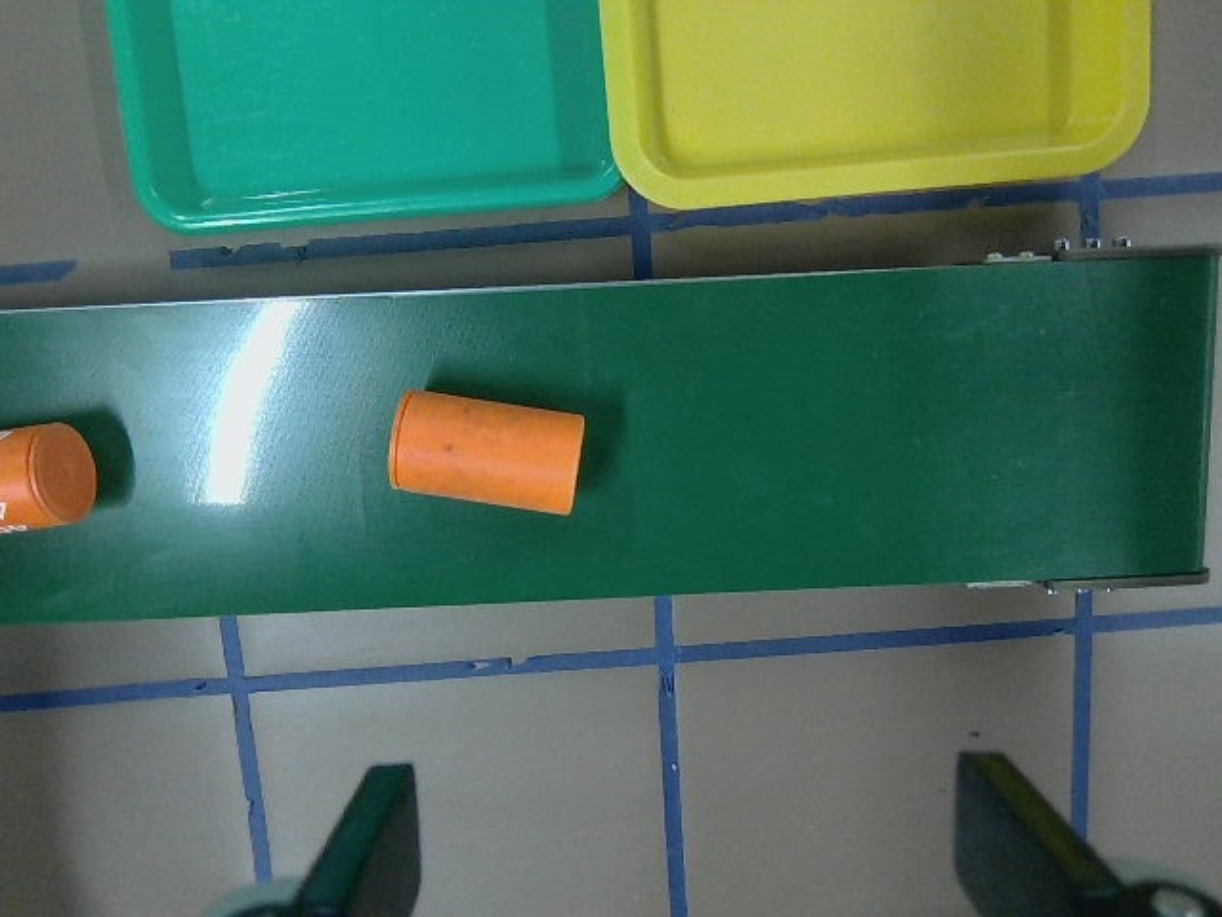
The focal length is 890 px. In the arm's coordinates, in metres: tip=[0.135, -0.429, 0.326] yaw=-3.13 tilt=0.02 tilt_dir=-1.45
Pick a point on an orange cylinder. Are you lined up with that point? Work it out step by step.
Orange cylinder: at (455, 447)
Going straight down, the gripper lands at: (643, 529)
Error right in the picture ~ -0.082 m
Error up in the picture ~ 0.042 m
Picture right, in the arm's axes = (cos(yaw), sin(yaw)) = (cos(-3.13), sin(-3.13)) = (-1.000, -0.012)
Picture up, in the arm's axes = (-sin(yaw), cos(yaw)) = (0.012, -1.000)
Move = error right * picture right + error up * picture up = -0.082 * (-1.000, -0.012) + 0.042 * (0.012, -1.000) = (0.083, -0.041) m
Target = tip + move = (0.135, -0.429) + (0.083, -0.041) = (0.218, -0.470) m
Length of the move = sqrt(0.083**2 + (-0.041)**2) = 0.093 m
Lined up (within 0.02 m)? 0.093 >= 0.02, so no
